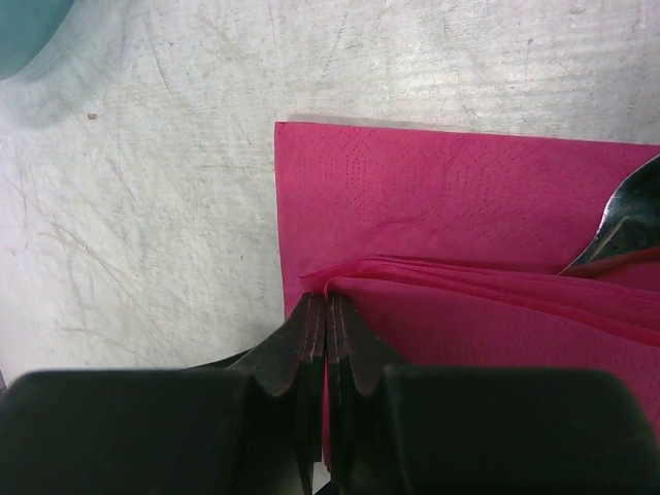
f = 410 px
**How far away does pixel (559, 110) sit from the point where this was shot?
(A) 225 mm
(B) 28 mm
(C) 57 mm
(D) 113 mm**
D

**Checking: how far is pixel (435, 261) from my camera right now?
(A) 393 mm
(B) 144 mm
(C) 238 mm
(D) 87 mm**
B

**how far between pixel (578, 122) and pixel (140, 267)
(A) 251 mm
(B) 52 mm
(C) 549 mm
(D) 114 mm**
A

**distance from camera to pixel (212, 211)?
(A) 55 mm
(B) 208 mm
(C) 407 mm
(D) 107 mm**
B

